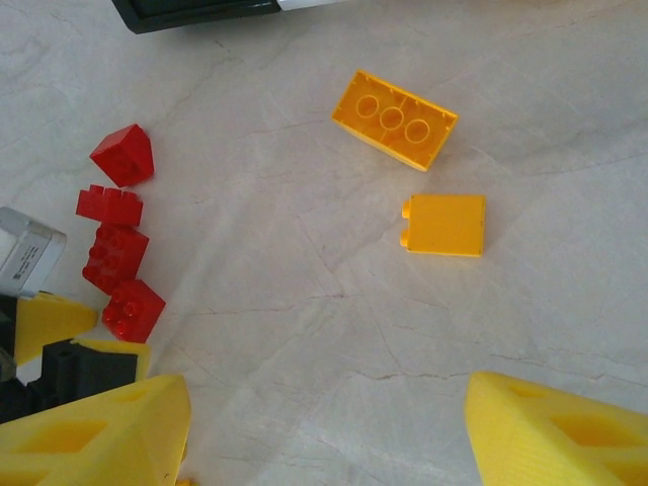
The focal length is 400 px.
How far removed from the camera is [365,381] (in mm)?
237

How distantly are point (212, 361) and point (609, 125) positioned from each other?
27.4 cm

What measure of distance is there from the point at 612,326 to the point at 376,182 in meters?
0.141

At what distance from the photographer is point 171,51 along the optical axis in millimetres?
302

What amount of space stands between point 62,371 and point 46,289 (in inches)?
6.70

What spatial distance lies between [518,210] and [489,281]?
41mm

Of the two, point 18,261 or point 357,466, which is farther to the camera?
point 357,466

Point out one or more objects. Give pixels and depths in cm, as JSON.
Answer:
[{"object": "orange brick", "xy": [396, 119], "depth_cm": 21.6}]

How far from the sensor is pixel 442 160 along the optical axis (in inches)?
8.83

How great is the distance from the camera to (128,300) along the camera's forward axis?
0.283 meters

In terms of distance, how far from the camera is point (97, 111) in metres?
0.331

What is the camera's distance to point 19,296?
8.76 inches

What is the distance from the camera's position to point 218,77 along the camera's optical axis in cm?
28.5

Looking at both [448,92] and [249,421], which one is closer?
[448,92]

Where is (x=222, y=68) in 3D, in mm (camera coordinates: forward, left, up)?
(284, 70, 126)

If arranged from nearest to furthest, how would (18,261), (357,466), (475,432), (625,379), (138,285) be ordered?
(475,432), (625,379), (18,261), (357,466), (138,285)

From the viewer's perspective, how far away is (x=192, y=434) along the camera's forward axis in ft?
0.928

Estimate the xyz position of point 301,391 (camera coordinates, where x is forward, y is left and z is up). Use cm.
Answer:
(25.2, 1.1, -9.3)
